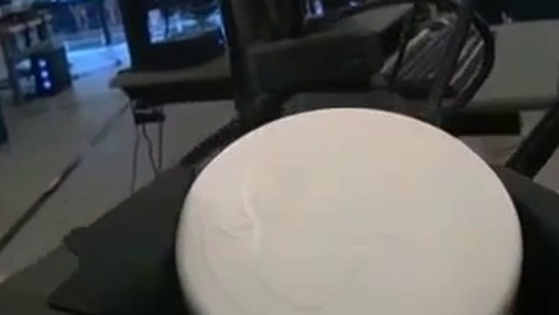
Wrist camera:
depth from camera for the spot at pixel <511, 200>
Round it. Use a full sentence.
The spot at pixel <511, 200> has a depth from the camera of 9 centimeters.
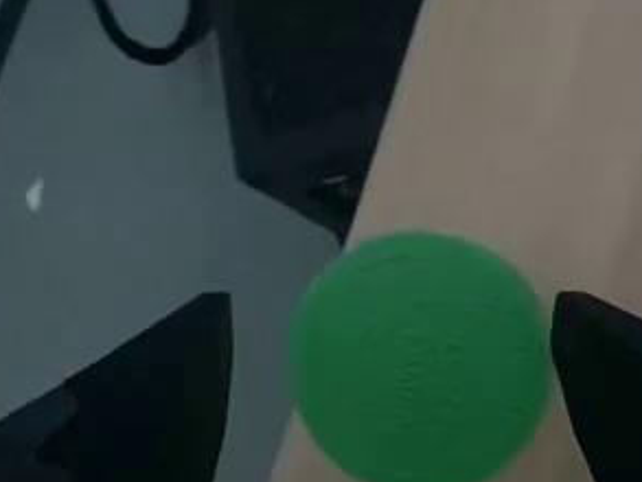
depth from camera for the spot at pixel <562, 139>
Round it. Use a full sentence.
The spot at pixel <562, 139> has a depth from the camera of 20 centimeters.
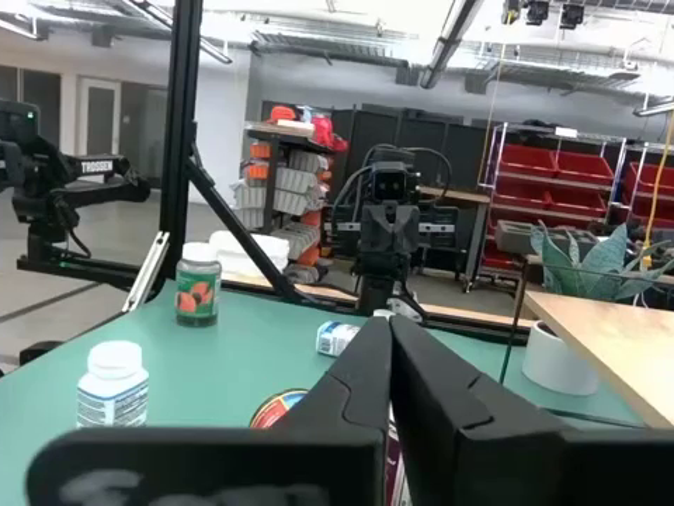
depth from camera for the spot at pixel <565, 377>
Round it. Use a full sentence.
The spot at pixel <565, 377> has a depth from the camera of 59 centimeters.
